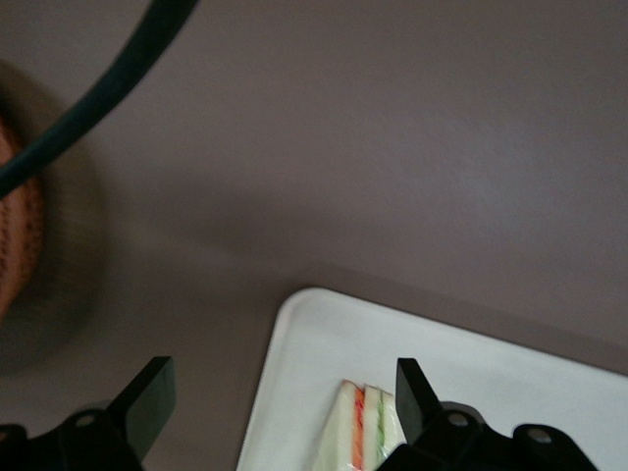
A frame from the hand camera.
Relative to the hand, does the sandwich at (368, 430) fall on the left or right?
right

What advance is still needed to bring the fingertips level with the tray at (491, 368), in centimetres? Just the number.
13.7

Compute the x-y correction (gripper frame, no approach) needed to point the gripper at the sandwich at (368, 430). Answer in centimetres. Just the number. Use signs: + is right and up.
[+5.5, -12.6]

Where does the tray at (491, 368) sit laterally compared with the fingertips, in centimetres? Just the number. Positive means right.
+15.7

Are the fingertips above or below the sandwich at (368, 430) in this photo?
above

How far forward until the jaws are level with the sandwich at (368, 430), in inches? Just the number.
5.0

